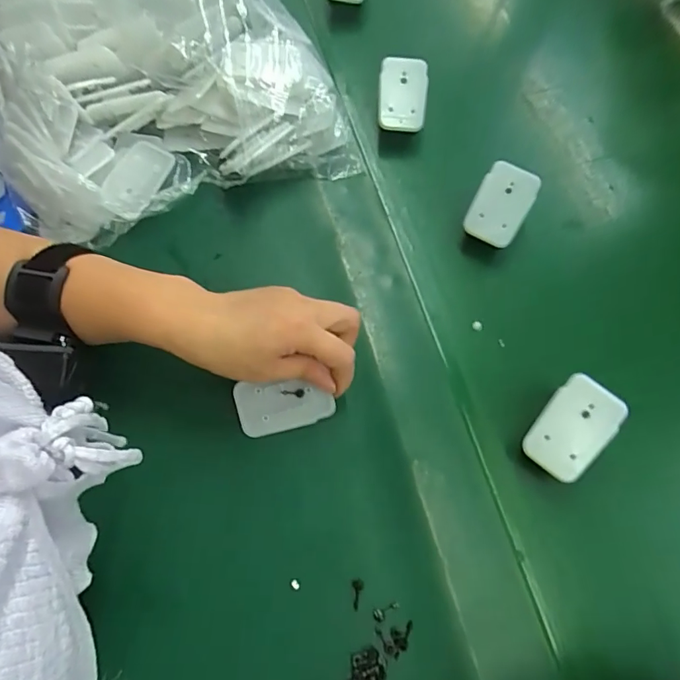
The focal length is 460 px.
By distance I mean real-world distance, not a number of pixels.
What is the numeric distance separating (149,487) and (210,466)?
0.135 ft

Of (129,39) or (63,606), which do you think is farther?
(129,39)

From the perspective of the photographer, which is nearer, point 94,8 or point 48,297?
point 48,297

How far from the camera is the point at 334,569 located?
31.2 centimetres

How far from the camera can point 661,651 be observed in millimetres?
322

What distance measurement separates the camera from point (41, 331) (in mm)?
302

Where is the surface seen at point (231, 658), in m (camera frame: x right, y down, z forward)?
(-0.070, 0.204, 0.297)

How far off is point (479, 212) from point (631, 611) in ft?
1.046

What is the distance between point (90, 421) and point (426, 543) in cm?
22.1

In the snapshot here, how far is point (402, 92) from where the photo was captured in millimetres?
414

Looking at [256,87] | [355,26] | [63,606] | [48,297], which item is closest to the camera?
[63,606]

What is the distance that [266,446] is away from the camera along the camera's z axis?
336 millimetres

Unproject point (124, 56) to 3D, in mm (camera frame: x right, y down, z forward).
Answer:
(-180, -237, 389)

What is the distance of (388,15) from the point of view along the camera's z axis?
50.3cm

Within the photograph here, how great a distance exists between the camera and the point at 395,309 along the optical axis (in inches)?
14.83

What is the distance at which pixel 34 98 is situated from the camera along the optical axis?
36.3cm

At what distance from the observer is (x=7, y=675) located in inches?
6.64

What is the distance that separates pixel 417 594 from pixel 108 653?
0.198 metres

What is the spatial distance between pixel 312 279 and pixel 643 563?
0.331 meters

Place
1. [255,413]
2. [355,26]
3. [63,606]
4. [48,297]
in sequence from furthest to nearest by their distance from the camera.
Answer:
[355,26] > [255,413] > [48,297] > [63,606]

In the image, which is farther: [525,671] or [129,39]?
[129,39]

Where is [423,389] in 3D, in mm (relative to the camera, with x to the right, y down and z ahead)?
(65, 39, 362)

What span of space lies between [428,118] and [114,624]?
863 millimetres
